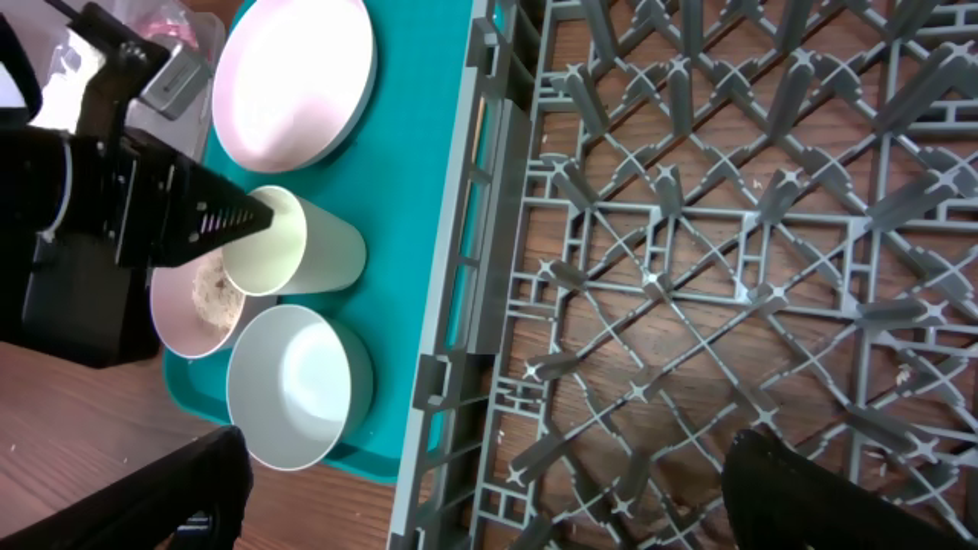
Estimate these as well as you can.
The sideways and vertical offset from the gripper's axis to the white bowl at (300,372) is 15.6cm left and 17.7cm down.
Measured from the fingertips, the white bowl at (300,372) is 35.8cm away.
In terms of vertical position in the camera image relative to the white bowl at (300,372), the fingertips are further down.
